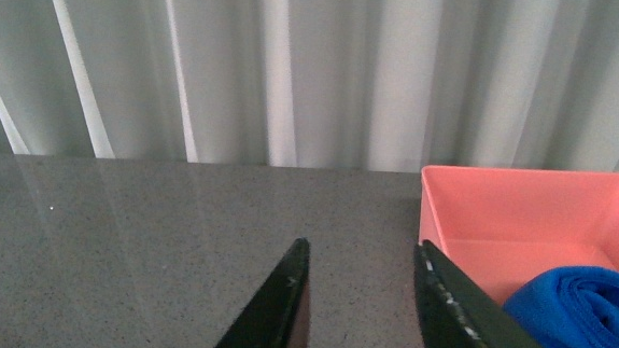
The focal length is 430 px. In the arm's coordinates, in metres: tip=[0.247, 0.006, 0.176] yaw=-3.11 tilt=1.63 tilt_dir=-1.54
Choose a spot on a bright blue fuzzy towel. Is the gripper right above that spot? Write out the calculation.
Bright blue fuzzy towel: at (581, 322)
Going straight down, the gripper lands: below the image
Gap right in the image ≈ 0.199 m
Gap up in the image ≈ 0.165 m
Image right, in the arm's axes = (cos(yaw), sin(yaw)) = (cos(-3.11), sin(-3.11)) = (-1.000, -0.032)
Image up, in the arm's axes = (-sin(yaw), cos(yaw)) = (0.032, -1.000)
Move = gap right × image right + gap up × image up = 0.199 × (-1.000, -0.032) + 0.165 × (0.032, -1.000) = (-0.194, -0.171) m
Target = tip + move = (0.247, 0.006) + (-0.194, -0.171) = (0.053, -0.165) m
Length of the move = √((-0.194)² + (-0.171)²) = 0.259 m
Lined up (within 0.02 m)? 0.259 ≥ 0.02, so no
